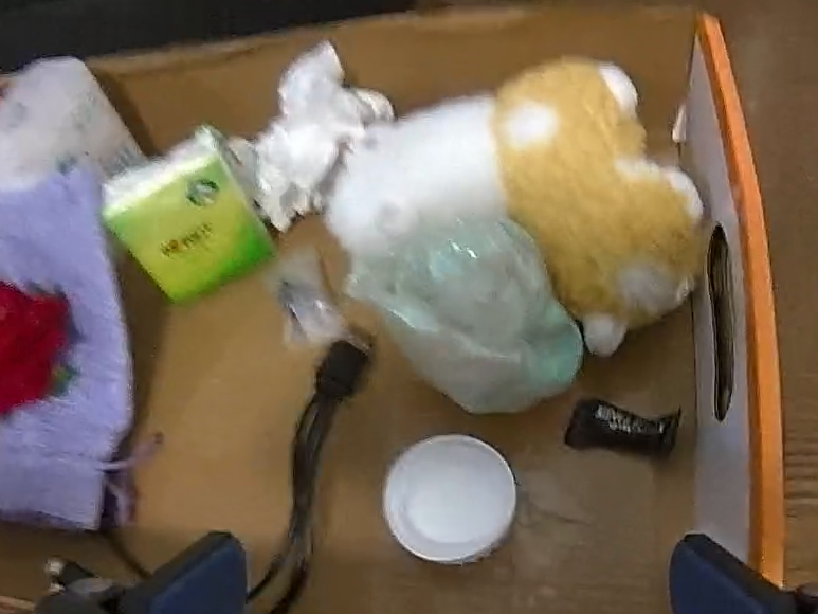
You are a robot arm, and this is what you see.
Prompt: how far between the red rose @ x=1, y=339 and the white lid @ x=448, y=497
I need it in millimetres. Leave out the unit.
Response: 174

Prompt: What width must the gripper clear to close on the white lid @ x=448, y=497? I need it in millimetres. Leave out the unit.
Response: 41

